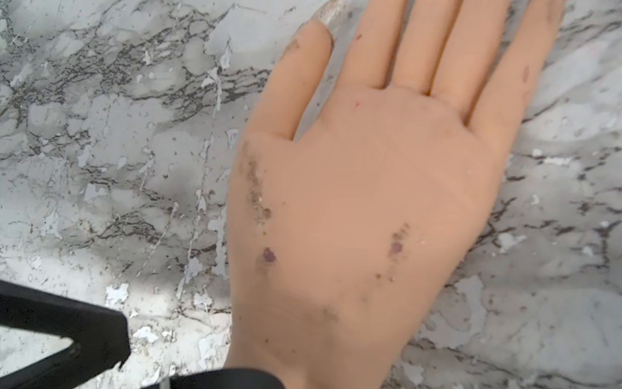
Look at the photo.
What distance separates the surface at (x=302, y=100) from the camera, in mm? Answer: ~145 mm
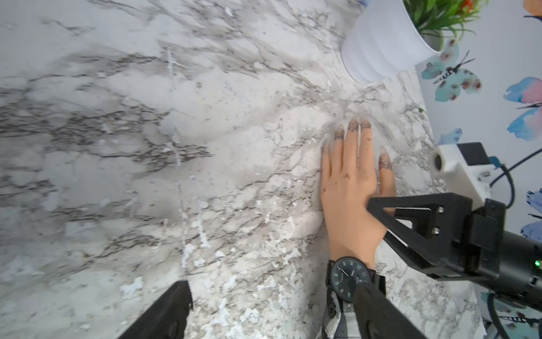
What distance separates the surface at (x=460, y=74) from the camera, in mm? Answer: ~527 mm
